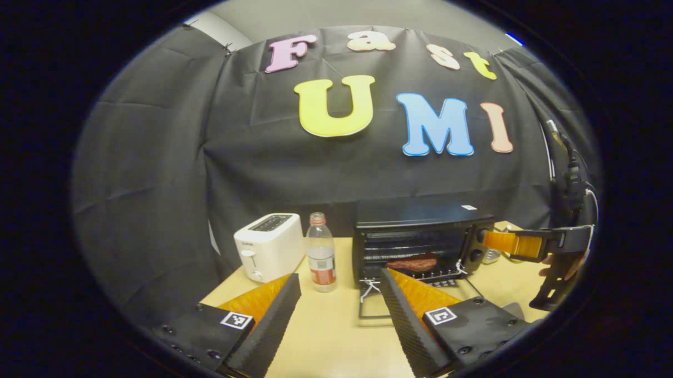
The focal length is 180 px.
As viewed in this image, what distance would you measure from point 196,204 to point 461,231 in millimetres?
985

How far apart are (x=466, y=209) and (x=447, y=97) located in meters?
0.645

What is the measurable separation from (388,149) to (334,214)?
1.253 feet

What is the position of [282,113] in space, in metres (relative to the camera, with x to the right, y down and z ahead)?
(-0.238, -0.383, 0.704)

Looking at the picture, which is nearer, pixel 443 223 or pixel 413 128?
pixel 443 223

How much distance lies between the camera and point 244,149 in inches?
28.19

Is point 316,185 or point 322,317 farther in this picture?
point 316,185

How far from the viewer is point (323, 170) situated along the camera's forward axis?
72.2cm

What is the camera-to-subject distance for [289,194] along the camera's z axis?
0.744m

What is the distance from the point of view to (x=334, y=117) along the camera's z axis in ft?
2.290

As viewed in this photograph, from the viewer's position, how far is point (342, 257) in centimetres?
57.5

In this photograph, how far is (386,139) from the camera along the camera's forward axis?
26.83 inches

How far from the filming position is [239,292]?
360 millimetres

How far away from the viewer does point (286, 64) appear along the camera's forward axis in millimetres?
700

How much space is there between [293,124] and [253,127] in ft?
0.638

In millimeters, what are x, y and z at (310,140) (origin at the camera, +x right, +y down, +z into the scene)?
(-107, -226, 706)

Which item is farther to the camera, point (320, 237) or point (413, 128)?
point (413, 128)

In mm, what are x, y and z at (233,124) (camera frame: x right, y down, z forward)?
(-499, -364, 712)

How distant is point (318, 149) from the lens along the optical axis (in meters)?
0.711

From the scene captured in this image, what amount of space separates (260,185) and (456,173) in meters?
0.878

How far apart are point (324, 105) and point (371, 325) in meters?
0.847
